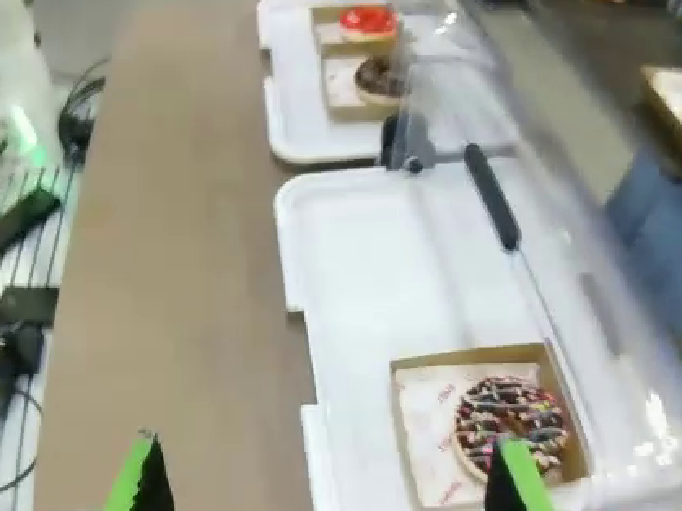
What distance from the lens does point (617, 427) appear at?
0.29m

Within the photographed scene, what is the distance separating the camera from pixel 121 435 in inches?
18.57

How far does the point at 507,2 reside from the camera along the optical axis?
9.750 ft

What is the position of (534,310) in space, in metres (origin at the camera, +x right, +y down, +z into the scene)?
(0.115, 0.031, 0.336)

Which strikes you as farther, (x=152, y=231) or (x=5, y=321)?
(x=5, y=321)

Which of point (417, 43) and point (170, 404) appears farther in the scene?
point (417, 43)

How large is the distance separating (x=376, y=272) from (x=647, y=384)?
0.31 metres

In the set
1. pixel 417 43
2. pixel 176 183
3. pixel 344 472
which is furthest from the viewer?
pixel 176 183

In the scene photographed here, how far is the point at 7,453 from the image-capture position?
23.52 inches

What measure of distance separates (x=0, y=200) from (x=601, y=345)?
36.22 inches

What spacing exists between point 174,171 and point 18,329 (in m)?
0.30

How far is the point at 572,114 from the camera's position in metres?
2.26

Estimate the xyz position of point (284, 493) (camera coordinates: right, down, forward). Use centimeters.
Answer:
(-4.4, 19.0, 44.3)

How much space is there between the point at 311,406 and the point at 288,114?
42.1 cm

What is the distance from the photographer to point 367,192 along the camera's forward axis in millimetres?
652

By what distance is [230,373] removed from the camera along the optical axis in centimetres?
51.5

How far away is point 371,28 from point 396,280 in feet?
1.56

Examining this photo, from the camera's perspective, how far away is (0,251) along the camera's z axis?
2.607 ft

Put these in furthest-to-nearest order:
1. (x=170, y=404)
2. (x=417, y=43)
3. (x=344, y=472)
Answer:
(x=417, y=43)
(x=170, y=404)
(x=344, y=472)

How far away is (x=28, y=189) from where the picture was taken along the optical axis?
88.6 centimetres

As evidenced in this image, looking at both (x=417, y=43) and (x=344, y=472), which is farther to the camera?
(x=417, y=43)

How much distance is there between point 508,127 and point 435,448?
26.4 centimetres

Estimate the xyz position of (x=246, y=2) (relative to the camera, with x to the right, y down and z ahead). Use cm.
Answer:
(-16.6, -46.5, 100.5)
